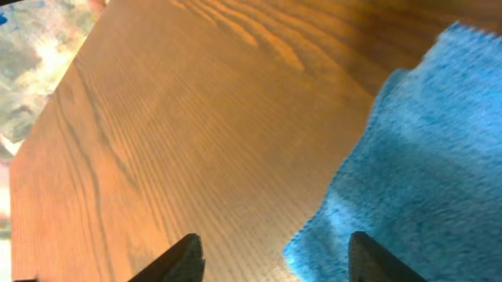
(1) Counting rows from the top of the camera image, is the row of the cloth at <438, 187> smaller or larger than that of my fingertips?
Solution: smaller
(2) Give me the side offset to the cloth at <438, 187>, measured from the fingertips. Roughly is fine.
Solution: right 0.06 m
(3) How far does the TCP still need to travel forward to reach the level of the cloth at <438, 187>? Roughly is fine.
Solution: 0.01 m
